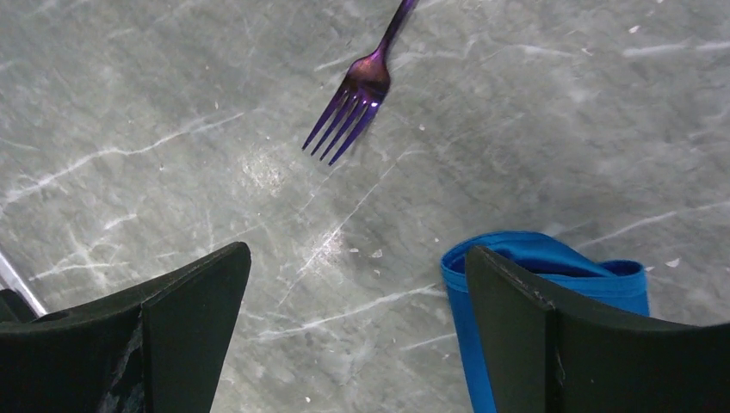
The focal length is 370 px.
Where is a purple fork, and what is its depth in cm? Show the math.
Location: (358, 98)
Edge pixels: (349, 68), (388, 92)
Apparent span = sqrt((388 - 349)^2 + (92 - 68)^2) = 46 px
True span ≈ 2.4 cm
Distance = focal length * true span / apparent span = 370 * 2.4 / 46 = 19.3 cm
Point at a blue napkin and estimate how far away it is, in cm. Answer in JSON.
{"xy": [609, 281], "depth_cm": 15.4}
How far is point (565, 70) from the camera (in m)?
0.177
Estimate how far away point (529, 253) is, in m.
0.177
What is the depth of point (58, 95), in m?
0.238
